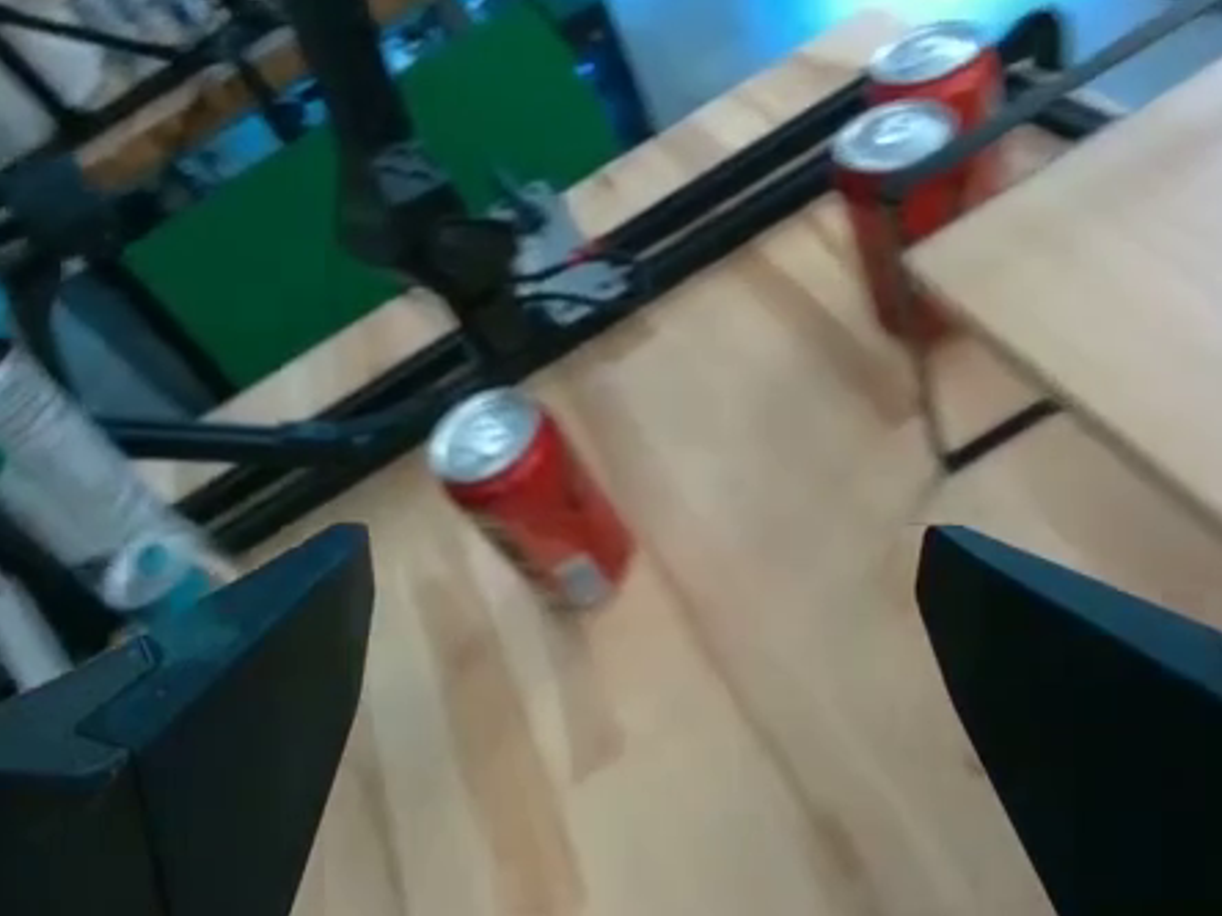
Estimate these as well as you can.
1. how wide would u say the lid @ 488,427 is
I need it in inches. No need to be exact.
Approx. 2 inches
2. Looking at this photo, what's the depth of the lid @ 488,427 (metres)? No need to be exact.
Approx. 0.43 metres
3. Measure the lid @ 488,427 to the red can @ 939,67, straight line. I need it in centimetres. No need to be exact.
Approx. 29 centimetres
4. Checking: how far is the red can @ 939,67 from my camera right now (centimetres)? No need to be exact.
Approx. 46 centimetres
